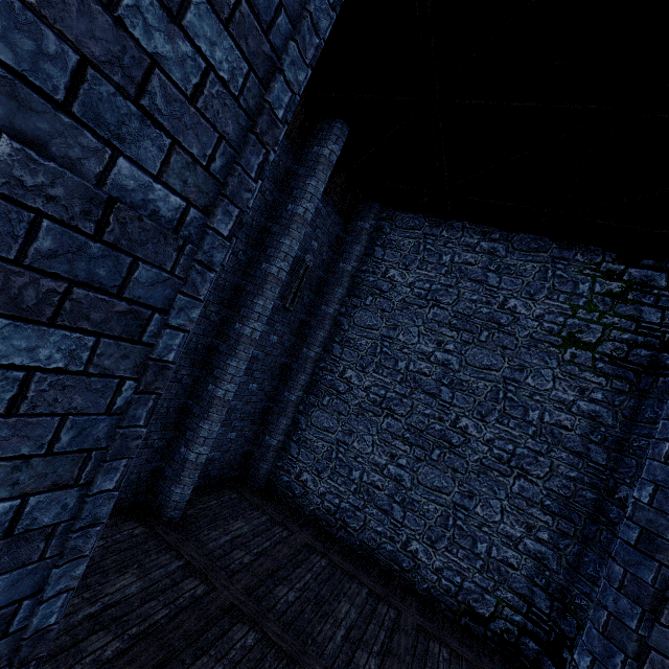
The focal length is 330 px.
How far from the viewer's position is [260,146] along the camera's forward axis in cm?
187

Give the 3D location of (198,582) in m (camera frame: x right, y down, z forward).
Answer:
(-2.47, 4.50, 6.06)

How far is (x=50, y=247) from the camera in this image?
1217 millimetres

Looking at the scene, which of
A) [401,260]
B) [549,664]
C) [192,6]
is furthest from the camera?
[401,260]

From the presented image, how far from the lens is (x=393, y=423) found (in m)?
9.55

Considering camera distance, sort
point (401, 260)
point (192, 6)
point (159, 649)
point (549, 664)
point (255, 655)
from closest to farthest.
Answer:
point (192, 6), point (159, 649), point (255, 655), point (549, 664), point (401, 260)

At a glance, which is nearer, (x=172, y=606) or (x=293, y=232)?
(x=172, y=606)

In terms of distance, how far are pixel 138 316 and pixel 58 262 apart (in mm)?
402

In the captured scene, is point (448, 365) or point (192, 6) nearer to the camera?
point (192, 6)

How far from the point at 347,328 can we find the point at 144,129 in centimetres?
943

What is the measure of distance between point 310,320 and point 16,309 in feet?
31.7

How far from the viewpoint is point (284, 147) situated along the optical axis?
753cm

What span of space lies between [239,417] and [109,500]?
8072mm

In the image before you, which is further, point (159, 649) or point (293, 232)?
point (293, 232)

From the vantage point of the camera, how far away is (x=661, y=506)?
8.99 feet

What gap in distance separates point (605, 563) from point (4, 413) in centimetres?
970

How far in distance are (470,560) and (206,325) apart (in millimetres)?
8470

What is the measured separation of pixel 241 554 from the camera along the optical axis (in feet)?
23.8

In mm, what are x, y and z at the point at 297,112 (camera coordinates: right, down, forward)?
(-811, -4856, 7312)

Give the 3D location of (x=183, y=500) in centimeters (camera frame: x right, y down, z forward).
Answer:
(-333, 365, 737)

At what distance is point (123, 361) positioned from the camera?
1.61 meters

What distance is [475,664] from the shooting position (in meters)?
6.89

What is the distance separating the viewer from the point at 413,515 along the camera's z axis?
350 inches
